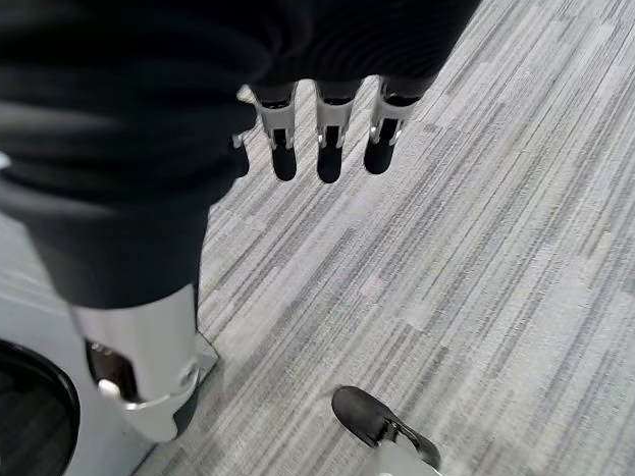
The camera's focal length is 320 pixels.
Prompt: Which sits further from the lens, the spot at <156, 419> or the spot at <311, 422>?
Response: The spot at <311, 422>.

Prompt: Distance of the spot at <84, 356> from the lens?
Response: Close to 16.4 in.

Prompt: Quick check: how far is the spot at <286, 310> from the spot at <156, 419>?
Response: About 23.5 in.

